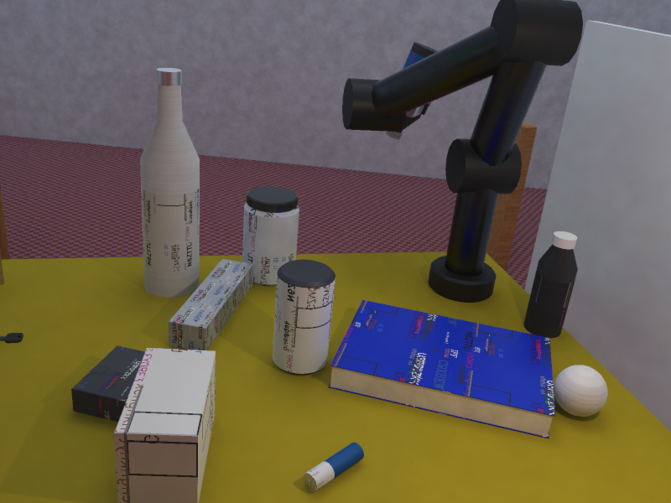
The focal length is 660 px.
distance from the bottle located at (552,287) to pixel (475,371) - 19.4 cm
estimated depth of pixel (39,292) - 89.4 cm
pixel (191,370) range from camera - 62.6 cm
